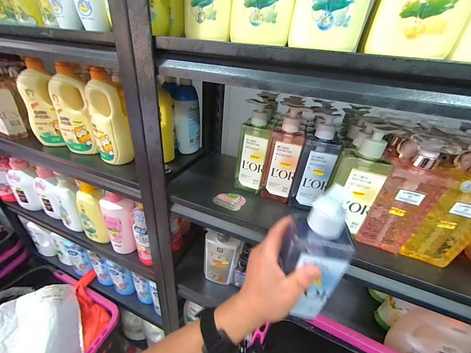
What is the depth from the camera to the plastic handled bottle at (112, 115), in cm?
53.0
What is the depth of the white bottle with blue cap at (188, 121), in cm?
63.5
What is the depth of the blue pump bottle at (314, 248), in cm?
25.7
